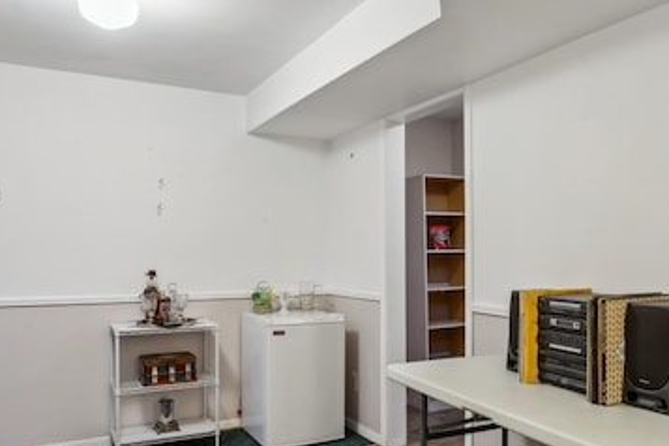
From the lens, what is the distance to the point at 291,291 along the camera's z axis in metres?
4.54

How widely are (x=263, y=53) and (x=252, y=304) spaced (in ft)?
5.82

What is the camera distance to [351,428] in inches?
164

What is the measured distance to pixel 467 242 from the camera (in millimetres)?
3006

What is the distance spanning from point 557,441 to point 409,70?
1.90m

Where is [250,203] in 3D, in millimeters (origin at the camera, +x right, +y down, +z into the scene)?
(-594, -133, 4454)

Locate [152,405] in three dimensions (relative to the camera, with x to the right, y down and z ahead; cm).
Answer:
(-120, 123, 406)

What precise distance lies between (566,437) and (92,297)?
332cm

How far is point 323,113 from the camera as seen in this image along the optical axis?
149 inches

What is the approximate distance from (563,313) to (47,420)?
332 centimetres

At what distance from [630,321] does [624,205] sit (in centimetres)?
61

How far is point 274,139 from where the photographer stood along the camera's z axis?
14.9 feet

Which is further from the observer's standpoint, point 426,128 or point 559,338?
point 426,128

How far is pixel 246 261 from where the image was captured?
4.41m

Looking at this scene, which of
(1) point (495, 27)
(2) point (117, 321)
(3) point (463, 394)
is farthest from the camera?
(2) point (117, 321)

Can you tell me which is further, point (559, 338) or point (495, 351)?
point (495, 351)

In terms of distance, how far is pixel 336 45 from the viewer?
306 cm

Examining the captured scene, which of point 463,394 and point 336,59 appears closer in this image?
point 463,394

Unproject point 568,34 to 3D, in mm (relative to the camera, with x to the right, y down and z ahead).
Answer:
(938, -747, 2344)

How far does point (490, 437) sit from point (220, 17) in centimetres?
244

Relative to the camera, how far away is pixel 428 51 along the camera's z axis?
2.59 metres

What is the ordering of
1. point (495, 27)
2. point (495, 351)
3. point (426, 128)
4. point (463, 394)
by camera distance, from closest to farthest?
point (463, 394), point (495, 27), point (495, 351), point (426, 128)

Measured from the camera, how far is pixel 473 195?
297 cm
